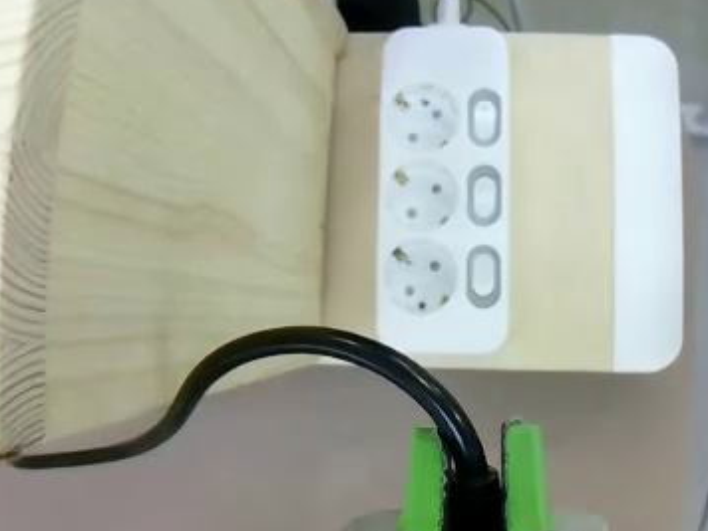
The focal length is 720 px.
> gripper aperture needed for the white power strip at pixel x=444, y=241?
~6.9 centimeters
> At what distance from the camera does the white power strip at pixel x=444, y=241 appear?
~36.9 centimeters
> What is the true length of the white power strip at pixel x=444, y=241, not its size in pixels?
~17.6 centimeters
